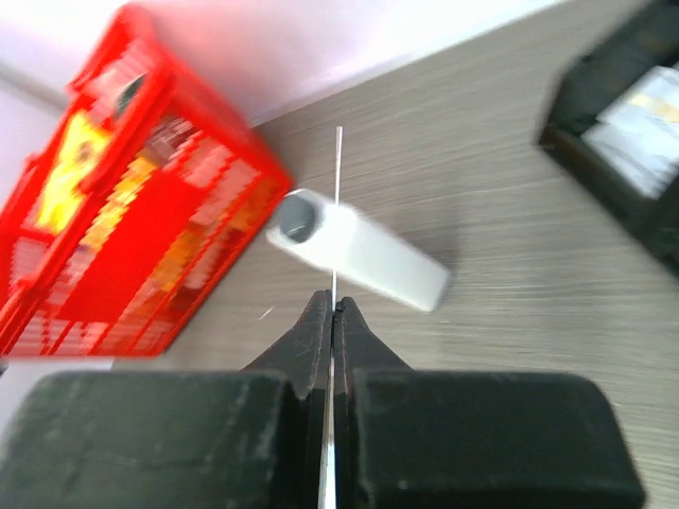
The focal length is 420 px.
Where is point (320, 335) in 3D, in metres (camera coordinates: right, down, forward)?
(-0.005, 0.020, 0.102)

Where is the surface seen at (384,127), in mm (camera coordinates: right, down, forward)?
(54, -158, 519)

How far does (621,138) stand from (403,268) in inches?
7.85

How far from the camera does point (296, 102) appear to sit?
669 mm

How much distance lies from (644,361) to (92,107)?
0.73 m

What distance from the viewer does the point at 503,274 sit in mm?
365

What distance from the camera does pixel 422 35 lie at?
0.53 m

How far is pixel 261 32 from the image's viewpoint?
57.8 centimetres

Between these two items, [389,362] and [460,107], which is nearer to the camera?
[389,362]

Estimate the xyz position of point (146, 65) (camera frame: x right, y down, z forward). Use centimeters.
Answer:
(-23.0, -22.4, 48.8)

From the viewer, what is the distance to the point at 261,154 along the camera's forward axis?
55.2 cm

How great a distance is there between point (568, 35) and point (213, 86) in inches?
20.99

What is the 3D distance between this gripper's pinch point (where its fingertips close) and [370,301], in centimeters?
30.1

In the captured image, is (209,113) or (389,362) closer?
(389,362)

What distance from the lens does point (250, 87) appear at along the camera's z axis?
687mm

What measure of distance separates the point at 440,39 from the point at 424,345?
37.4 cm

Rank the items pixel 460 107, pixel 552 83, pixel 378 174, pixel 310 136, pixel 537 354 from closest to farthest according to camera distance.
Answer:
1. pixel 537 354
2. pixel 552 83
3. pixel 460 107
4. pixel 378 174
5. pixel 310 136

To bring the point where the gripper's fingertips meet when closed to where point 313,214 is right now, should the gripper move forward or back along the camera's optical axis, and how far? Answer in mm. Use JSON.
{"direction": "forward", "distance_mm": 137}

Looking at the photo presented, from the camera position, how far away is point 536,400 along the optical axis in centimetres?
3.3

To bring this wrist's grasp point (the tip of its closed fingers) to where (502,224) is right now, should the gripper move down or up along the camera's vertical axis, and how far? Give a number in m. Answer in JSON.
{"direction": "up", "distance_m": 0.045}

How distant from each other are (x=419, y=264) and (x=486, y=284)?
69 millimetres

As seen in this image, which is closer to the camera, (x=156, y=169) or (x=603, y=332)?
(x=603, y=332)

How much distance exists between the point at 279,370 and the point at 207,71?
2.300 ft

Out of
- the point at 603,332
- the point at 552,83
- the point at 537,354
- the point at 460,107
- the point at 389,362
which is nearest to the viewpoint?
the point at 389,362

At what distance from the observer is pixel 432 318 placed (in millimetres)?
394

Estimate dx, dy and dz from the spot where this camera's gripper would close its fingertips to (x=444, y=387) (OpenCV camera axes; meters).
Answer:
(0.011, -0.007, -0.115)

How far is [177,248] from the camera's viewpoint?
55.1cm
